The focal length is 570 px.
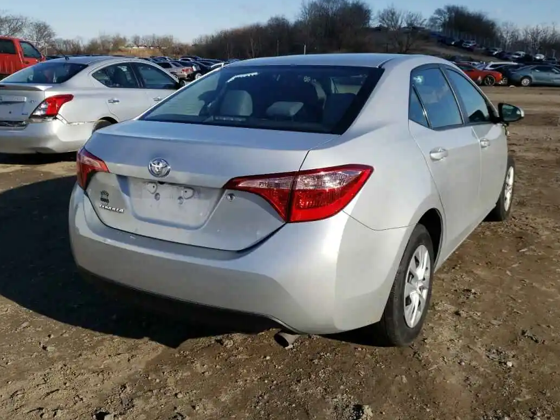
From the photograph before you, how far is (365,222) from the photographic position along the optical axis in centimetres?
249

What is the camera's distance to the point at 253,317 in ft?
8.12

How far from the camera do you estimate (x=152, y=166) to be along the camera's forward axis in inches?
102

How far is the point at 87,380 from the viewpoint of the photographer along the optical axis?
111 inches

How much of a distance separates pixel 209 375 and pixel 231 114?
54.6 inches

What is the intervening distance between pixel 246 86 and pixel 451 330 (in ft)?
6.21

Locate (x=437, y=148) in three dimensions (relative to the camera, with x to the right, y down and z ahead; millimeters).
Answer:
(901, -350, 3221)

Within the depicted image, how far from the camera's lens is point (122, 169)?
2.71 m

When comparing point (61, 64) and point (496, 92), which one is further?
point (496, 92)

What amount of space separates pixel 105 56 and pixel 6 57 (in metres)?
12.6

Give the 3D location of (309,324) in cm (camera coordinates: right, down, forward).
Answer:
(13, 51, 249)

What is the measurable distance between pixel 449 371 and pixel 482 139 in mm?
1897

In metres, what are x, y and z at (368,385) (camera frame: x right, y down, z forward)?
(0.44, 0.87, 2.78)

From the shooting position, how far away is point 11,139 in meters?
7.41

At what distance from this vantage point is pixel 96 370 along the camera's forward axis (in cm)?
291

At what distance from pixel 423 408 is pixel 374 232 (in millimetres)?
858

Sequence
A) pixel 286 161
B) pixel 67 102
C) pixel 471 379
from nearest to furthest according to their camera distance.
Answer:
pixel 286 161
pixel 471 379
pixel 67 102

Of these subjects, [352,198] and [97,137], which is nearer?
[352,198]

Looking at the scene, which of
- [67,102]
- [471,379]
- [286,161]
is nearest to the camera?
[286,161]

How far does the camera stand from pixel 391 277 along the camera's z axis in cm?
271

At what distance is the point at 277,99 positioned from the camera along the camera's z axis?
124 inches

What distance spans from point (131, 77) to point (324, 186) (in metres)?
6.93

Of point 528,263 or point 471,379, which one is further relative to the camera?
point 528,263
